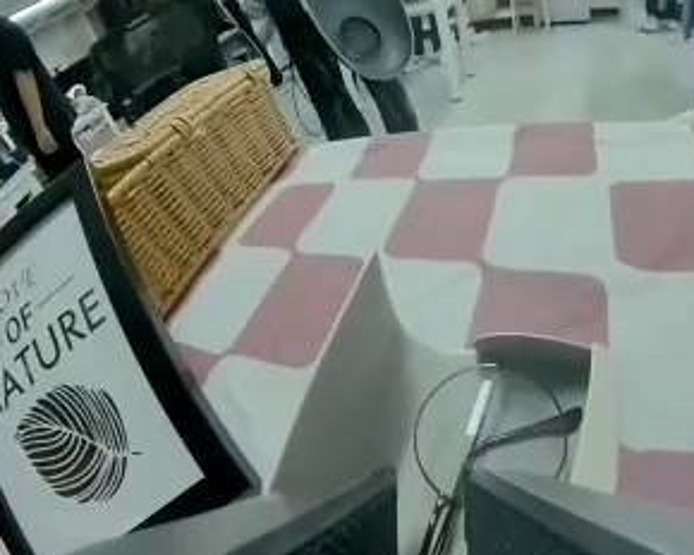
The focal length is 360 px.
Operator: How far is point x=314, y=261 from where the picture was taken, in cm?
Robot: approx. 24.8 centimeters
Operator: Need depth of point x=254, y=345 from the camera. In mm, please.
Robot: approx. 214 millimeters
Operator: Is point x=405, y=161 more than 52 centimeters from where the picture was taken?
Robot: no
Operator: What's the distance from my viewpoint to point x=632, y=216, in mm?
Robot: approx. 169 millimeters
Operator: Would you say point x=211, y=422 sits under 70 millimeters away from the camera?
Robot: no
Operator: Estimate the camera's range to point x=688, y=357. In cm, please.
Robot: approx. 10.9 centimeters
